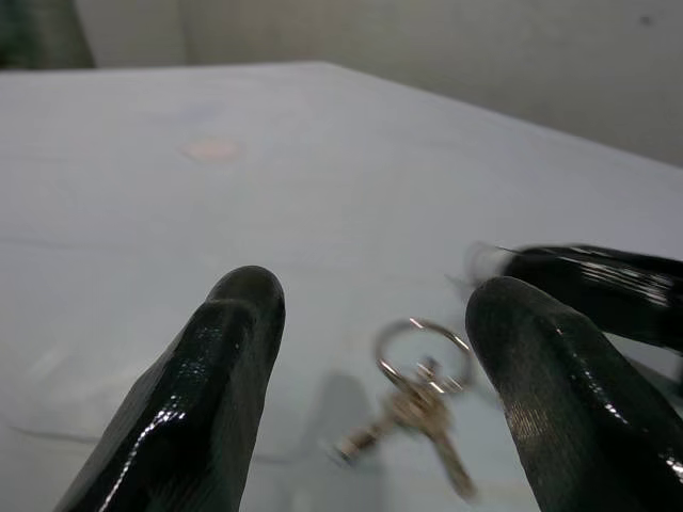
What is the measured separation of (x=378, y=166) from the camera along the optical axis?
0.385m

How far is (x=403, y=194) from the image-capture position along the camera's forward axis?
34.1 centimetres

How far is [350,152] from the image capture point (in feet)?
1.351

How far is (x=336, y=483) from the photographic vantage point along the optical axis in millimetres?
144

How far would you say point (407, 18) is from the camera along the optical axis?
84.3 centimetres

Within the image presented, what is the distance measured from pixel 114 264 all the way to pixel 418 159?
277mm

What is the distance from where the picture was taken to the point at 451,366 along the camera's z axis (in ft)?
0.629

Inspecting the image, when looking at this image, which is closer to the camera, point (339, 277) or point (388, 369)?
point (388, 369)

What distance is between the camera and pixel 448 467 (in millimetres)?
152

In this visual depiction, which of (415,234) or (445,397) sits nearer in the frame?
(445,397)

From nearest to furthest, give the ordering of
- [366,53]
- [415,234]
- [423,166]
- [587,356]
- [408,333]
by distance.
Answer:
[587,356] < [408,333] < [415,234] < [423,166] < [366,53]

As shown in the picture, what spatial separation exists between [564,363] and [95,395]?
6.68 inches

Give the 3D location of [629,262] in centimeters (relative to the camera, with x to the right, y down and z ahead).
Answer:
(10.5, 0.4, 15.9)

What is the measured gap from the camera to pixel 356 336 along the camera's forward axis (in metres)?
0.203

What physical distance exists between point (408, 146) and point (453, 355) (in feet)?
0.939

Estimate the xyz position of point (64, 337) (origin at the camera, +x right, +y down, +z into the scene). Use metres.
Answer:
(-0.125, 0.038, 0.189)

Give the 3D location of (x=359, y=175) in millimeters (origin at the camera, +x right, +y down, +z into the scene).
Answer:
(11, -65, 366)

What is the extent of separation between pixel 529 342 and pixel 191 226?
24.3 centimetres

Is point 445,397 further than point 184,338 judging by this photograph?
Yes

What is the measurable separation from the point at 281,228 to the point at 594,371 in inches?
9.30

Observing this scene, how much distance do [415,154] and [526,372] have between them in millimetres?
365

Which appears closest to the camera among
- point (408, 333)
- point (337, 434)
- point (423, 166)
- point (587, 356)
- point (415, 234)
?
point (587, 356)

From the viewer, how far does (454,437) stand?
0.532 ft
